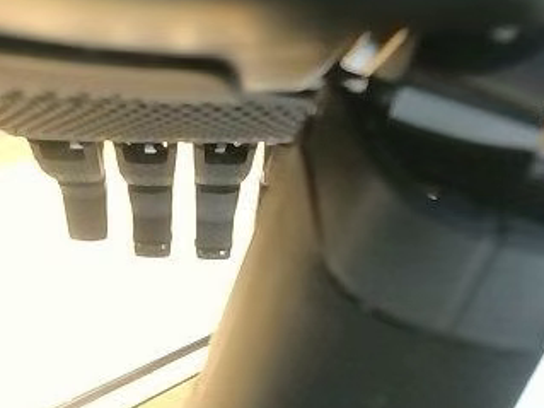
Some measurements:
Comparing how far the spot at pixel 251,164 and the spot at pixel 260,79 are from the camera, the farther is the spot at pixel 251,164.
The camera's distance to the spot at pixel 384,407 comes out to 0.06 metres.
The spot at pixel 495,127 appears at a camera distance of 0.06 metres.
